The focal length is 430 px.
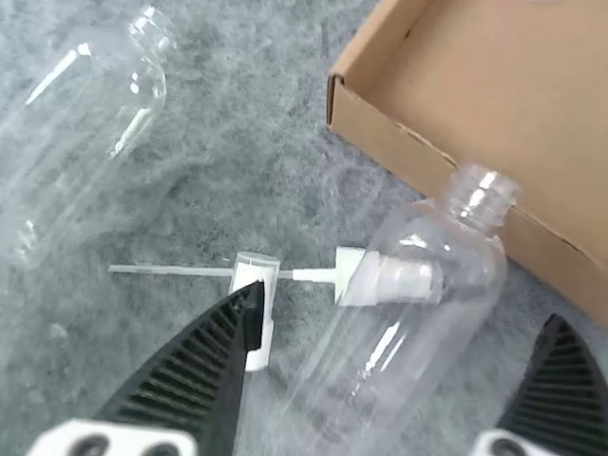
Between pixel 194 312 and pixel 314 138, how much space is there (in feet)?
0.306

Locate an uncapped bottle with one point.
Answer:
(437,252)

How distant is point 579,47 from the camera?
7.86 inches

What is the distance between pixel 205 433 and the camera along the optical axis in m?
0.083

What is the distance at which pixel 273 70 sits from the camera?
0.197 metres

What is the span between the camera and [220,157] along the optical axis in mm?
192

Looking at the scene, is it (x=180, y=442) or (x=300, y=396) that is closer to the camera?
(x=180, y=442)

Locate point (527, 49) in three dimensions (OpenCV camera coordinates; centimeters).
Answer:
(10.1, -8.4, 20.1)

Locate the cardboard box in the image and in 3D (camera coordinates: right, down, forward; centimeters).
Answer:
(427, 95), at (5.4, -6.2, 20.0)

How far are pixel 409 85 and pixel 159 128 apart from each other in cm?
11.7

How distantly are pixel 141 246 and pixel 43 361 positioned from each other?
6.5cm

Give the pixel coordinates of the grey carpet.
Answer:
[237, 161]

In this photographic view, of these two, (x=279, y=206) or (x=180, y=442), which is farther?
(x=279, y=206)

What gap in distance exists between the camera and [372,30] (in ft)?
0.504

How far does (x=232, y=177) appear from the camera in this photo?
19.1 centimetres

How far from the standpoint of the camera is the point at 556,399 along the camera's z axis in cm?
8.7

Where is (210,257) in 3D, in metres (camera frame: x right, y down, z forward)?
(-0.044, 0.013, 0.188)

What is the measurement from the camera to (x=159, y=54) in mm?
199
